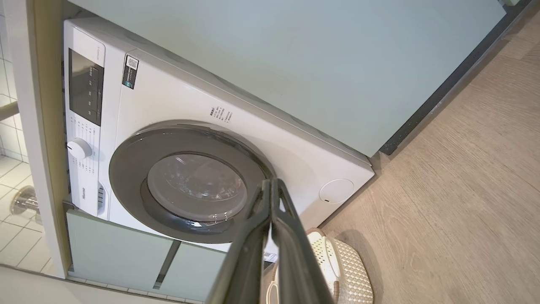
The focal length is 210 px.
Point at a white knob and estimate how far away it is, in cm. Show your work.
Location: (78, 148)
Edges: (74, 138), (84, 158)
Size in the image = √((84 - 74)² + (158 - 138)²) = 22 px
Physical size ≈ 5.9 cm
Depth = focal length × physical size / size in the image = 210 × 5.9 / 22 = 56.3 cm
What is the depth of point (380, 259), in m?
0.546
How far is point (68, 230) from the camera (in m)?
0.740
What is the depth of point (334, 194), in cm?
67.6
